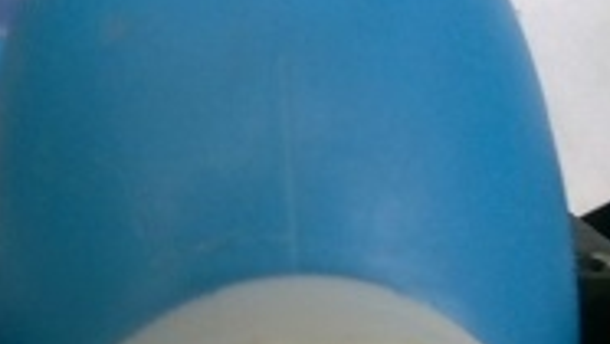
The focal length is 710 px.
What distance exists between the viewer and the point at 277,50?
6.9 centimetres

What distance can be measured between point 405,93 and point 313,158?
12 millimetres

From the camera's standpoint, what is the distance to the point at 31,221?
2.66 inches

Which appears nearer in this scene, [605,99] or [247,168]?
[247,168]

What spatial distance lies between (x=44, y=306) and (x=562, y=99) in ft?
1.318

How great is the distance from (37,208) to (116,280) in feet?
0.038

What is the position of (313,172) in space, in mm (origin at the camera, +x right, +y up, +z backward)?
(0, 0, -67)

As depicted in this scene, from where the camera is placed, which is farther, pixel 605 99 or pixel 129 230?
pixel 605 99

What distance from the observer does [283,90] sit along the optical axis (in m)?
0.068

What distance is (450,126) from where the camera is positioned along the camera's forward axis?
0.073 m

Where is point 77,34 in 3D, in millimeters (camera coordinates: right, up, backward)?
(-23, 14, -70)

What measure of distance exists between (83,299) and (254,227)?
0.058 ft

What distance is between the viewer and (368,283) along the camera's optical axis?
66 millimetres

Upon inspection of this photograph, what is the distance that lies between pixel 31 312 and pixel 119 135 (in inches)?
0.77

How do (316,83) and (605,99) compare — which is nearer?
(316,83)

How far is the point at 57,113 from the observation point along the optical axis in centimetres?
6.8

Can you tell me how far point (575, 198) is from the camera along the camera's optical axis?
44.2 centimetres

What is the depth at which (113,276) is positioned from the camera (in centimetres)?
6.4

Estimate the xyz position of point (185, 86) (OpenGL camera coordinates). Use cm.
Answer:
(-1.2, 0.8, -6.7)

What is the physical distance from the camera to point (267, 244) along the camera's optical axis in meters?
0.065
